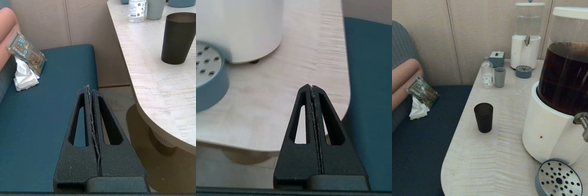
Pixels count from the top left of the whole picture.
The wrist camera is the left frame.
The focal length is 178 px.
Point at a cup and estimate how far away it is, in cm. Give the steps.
Location: (179, 37)
Endpoints: (177, 64), (184, 12)
Size in the image = √((184 - 177)² + (64 - 12)²) = 52 px
Real size ≈ 13.3 cm
Depth = focal length × real size / size in the image = 178 × 13.3 / 52 = 45.5 cm
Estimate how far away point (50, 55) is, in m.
1.286
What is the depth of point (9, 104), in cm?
91.5
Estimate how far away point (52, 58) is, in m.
1.245
